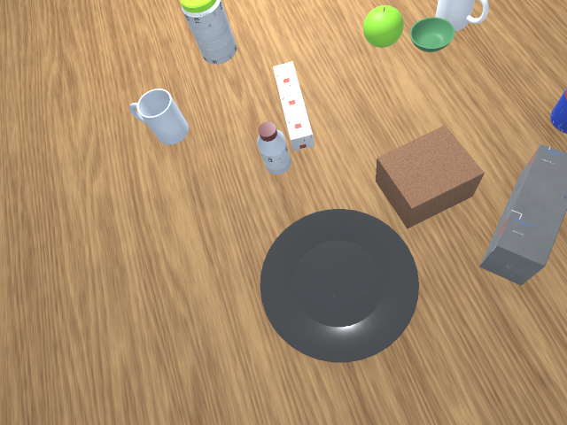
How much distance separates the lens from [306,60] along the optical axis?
884mm

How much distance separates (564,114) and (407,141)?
0.25 metres

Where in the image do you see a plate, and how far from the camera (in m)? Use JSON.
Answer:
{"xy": [339, 285], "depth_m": 0.669}

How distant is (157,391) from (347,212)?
0.41 meters

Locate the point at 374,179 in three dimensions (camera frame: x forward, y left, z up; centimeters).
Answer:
(74.2, -15.8, 5.8)

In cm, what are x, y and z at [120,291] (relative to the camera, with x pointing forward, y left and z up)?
(73.0, 27.9, -13.6)

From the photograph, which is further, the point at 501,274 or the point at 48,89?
the point at 48,89

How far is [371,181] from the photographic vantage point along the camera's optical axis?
741mm

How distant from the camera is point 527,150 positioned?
71.7cm

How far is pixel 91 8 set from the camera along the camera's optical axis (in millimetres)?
1077

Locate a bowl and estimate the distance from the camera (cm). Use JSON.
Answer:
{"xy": [431, 34], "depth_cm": 85.3}

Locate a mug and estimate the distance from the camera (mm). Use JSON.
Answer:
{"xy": [165, 122], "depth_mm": 790}

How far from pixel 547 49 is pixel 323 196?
0.51 metres

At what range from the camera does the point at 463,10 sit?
809 millimetres

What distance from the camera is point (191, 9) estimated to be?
795 mm

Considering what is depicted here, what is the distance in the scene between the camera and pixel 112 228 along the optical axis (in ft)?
2.58

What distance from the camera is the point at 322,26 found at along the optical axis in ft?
3.02

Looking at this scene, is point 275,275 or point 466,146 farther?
point 466,146

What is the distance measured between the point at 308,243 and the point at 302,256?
24mm

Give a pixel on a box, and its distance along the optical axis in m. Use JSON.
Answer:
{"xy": [427, 176], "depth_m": 0.643}

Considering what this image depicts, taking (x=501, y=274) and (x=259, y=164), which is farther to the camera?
(x=259, y=164)
